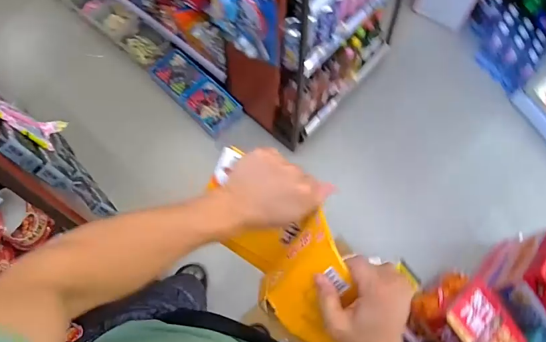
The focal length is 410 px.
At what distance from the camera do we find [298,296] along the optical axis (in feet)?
1.474

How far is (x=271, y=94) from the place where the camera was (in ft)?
4.493

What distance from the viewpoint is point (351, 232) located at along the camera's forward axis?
1.584m

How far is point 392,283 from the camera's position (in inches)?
16.00

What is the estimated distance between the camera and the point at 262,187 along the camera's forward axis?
0.449 meters

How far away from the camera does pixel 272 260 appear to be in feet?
1.701

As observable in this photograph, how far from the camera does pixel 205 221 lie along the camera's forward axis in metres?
0.428

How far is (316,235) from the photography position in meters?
0.458

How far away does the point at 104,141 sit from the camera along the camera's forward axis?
1474mm

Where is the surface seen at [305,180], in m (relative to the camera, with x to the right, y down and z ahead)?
(0.037, 0.011, 0.466)
